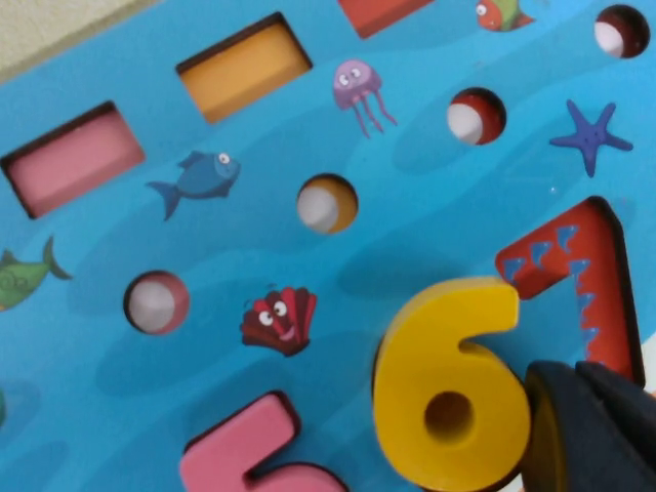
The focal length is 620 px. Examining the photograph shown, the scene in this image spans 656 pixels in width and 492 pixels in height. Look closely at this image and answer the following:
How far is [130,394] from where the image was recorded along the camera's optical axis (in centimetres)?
12.0

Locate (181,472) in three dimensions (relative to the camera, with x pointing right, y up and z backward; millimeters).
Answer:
(-26, -39, -113)

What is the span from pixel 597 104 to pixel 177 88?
0.089 m

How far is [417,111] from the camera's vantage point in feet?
0.433

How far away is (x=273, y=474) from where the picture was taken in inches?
4.63

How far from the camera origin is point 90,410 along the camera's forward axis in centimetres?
11.9

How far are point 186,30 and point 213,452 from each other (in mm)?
84

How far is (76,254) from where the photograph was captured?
12.2cm

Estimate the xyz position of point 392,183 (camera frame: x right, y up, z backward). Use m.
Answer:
(0.013, 0.014, -0.129)

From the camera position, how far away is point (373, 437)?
0.123m

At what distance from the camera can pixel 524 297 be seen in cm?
13.1

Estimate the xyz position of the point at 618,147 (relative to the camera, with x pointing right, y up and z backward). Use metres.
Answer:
(0.062, 0.023, -0.135)

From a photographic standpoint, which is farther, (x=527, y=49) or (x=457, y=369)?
(x=527, y=49)

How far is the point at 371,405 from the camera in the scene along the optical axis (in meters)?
0.123

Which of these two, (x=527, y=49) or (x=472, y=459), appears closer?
(x=472, y=459)

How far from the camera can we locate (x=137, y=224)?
124mm

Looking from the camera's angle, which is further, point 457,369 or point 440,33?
point 440,33

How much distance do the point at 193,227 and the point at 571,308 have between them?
0.262 ft

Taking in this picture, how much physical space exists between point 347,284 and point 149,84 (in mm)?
57

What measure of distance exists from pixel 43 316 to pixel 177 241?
2.9 cm

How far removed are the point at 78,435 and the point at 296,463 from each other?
4.1cm
